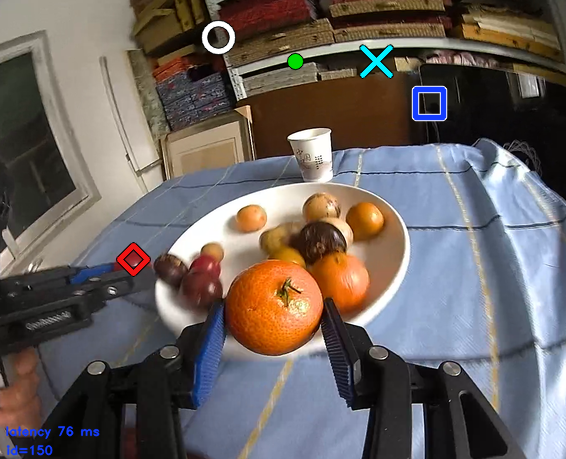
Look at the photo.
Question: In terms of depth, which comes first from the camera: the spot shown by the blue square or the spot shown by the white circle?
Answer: The spot shown by the blue square

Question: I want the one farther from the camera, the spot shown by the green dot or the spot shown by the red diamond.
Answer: The spot shown by the green dot

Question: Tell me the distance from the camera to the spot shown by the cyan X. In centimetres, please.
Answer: Approx. 98.9 cm

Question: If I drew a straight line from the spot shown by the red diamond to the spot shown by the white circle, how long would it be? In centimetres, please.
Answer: Approx. 137.5 cm

